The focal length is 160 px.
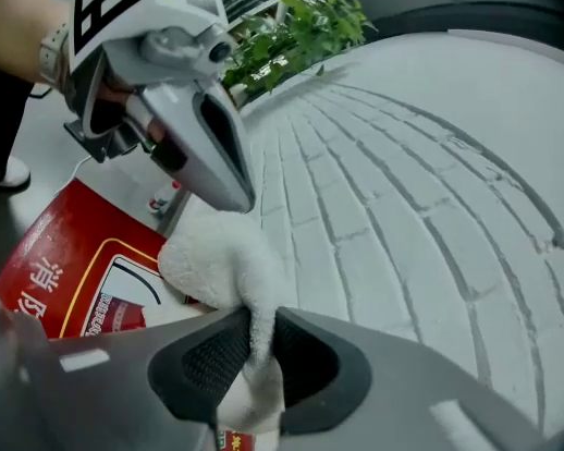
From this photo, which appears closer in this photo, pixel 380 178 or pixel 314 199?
pixel 380 178

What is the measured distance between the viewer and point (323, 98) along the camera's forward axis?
2.117 feet

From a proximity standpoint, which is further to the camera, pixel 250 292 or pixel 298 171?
pixel 298 171

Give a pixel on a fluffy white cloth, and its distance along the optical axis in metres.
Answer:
(219, 266), 0.106 metres

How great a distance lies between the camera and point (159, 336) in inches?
1.91

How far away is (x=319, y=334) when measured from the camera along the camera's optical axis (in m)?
0.064

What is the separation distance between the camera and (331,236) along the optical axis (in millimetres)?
240

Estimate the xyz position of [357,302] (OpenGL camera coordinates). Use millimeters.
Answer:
(88, -87, -171)

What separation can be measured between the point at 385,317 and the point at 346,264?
0.079 metres

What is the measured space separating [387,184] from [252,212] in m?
0.280

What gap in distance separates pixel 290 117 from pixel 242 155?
29.11 inches

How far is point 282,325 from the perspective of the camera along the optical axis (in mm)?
90

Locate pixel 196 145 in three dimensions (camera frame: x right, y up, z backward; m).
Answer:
(-0.046, 0.045, -0.079)

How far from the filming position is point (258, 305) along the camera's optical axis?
0.099 metres

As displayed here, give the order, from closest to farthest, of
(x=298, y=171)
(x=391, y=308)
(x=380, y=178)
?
1. (x=391, y=308)
2. (x=380, y=178)
3. (x=298, y=171)

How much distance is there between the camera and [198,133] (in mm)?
80

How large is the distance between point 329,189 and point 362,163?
8.4 cm

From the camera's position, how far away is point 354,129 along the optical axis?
14.80 inches
